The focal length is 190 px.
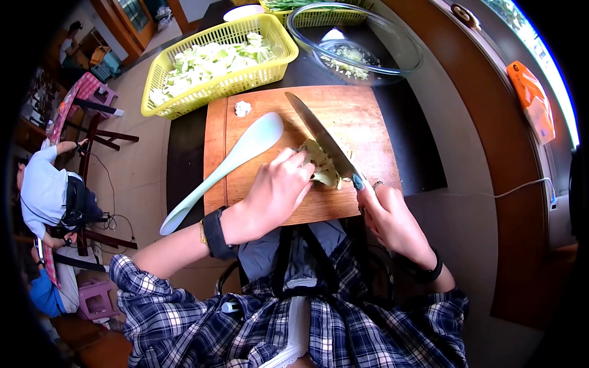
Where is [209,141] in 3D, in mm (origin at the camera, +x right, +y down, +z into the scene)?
(-159, -93, 310)

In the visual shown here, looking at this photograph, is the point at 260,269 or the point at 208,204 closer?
the point at 208,204

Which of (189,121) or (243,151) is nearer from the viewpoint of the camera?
(243,151)

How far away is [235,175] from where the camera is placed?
0.30 metres

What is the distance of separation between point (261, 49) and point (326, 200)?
1.134 feet

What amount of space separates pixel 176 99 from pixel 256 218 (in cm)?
27.2

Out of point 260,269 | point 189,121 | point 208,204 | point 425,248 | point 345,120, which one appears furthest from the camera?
point 260,269

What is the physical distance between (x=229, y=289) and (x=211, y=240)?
0.82m

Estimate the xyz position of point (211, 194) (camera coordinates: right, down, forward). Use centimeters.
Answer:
(-14.2, 0.4, 29.5)

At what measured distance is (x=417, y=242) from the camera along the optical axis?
0.610 feet

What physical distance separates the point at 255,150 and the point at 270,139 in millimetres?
32

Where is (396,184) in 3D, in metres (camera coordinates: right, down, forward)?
(0.180, -0.014, 0.303)

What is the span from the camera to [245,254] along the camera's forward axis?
54.8 cm

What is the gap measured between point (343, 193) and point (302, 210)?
0.238ft

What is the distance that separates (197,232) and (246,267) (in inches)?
15.64

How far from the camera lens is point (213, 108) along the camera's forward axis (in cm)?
32.4

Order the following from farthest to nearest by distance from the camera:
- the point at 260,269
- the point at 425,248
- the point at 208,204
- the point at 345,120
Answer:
the point at 260,269
the point at 345,120
the point at 208,204
the point at 425,248

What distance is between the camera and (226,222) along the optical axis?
20.7 cm

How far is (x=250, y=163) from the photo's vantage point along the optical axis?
0.30 m

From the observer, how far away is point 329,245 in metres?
0.54

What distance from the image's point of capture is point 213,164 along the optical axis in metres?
0.30

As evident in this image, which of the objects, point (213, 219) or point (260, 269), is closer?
point (213, 219)

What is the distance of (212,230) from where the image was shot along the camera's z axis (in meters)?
0.20
